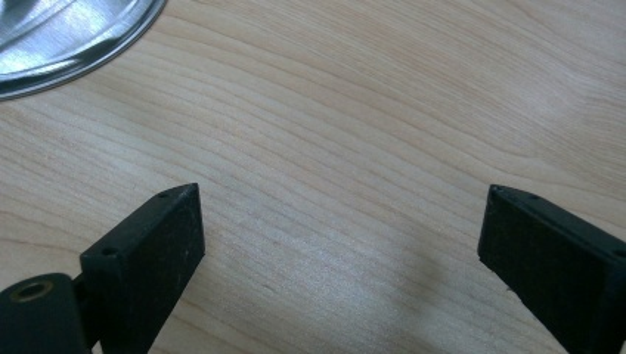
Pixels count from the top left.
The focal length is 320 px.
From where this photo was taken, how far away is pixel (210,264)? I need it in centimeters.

Approx. 10.7cm.

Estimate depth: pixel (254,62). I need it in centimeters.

Approx. 14.2cm.

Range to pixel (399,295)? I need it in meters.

Approx. 0.109m.

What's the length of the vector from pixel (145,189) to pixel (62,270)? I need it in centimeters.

Approx. 3.5cm.

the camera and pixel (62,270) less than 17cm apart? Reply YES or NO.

YES.

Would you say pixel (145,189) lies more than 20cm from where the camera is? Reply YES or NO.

NO.

